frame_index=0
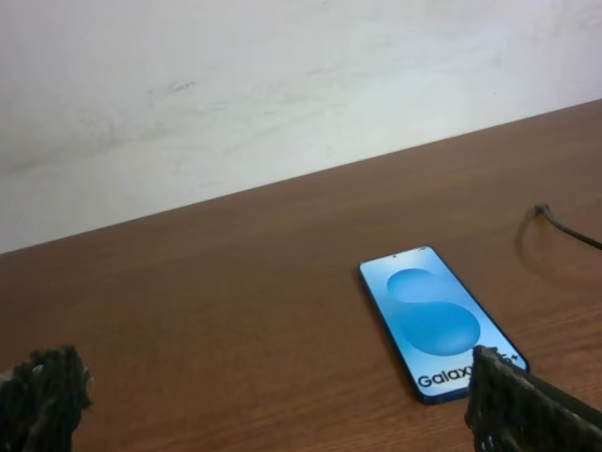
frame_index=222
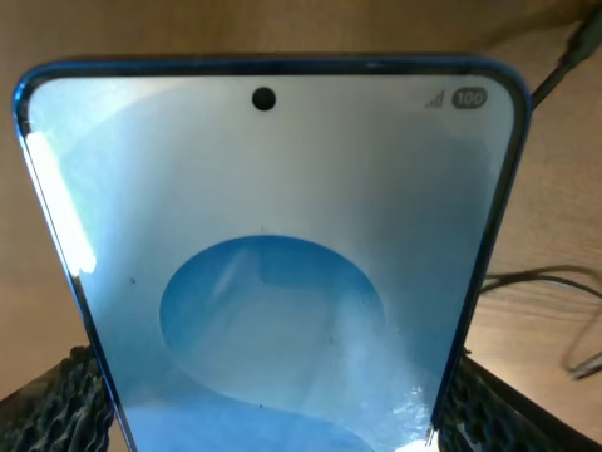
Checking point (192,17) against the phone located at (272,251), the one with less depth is the phone located at (272,251).
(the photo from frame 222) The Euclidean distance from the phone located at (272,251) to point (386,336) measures 29 mm.
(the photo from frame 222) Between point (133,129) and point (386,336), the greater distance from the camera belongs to point (386,336).
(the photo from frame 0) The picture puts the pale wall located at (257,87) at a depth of 557 mm.
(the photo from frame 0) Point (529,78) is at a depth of 623 mm.
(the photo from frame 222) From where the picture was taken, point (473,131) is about 60 mm away.
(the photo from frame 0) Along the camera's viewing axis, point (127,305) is 425 mm out.
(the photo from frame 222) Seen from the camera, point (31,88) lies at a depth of 56 mm.
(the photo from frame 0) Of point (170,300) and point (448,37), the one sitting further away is point (448,37).
